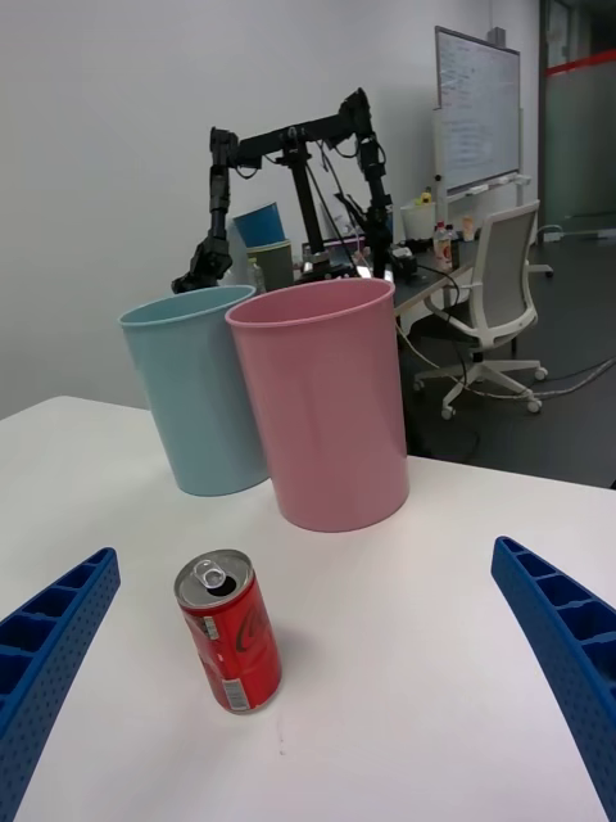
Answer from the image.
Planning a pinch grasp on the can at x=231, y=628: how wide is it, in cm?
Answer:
It's about 5.0 cm across.
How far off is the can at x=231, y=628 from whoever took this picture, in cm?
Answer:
Roughly 31.4 cm from the viewpoint.
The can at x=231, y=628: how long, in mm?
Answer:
117 mm, roughly.
